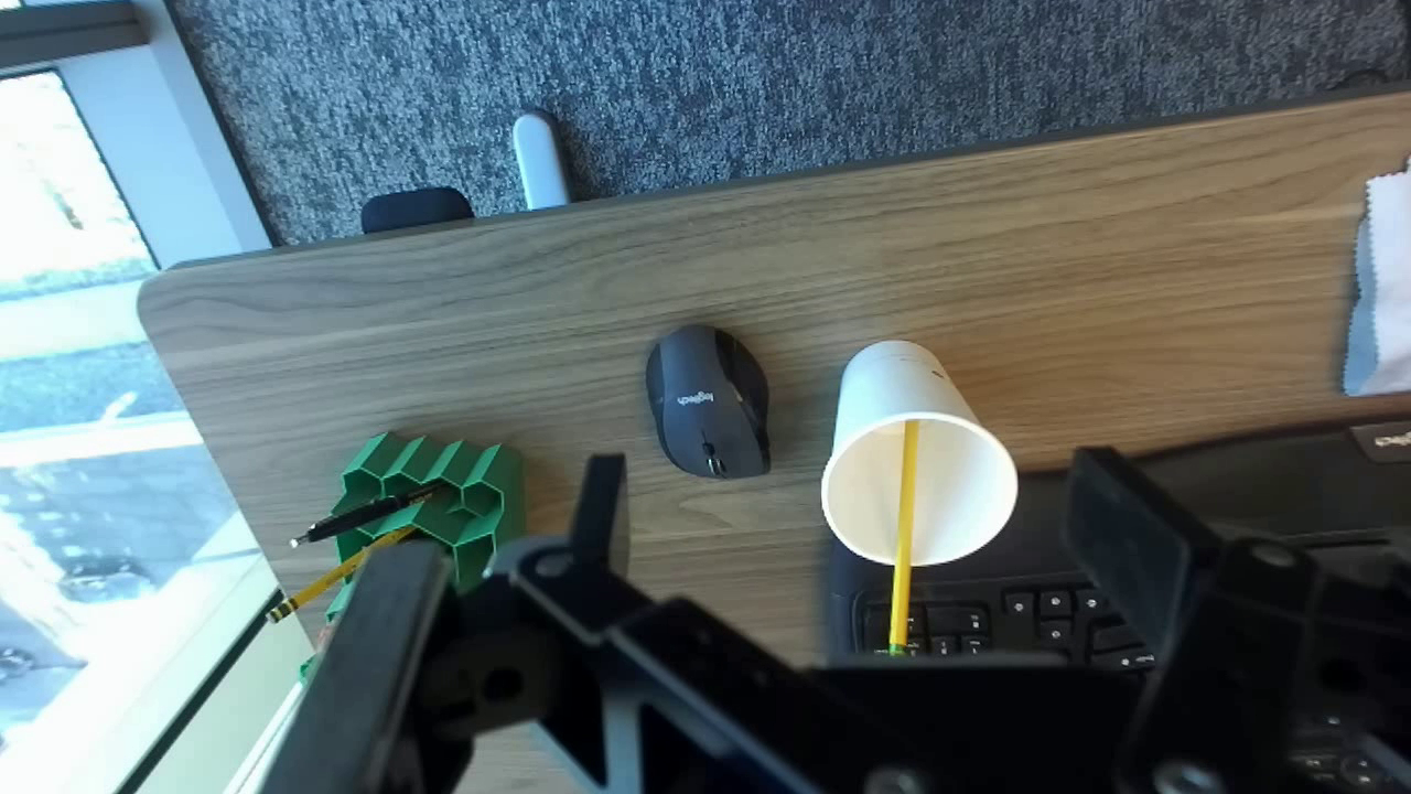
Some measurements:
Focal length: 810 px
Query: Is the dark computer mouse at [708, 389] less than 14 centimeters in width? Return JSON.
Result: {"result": true}
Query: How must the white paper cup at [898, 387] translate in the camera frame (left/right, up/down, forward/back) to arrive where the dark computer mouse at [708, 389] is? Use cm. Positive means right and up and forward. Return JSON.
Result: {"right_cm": -9.5, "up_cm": -0.1, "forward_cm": 5.0}
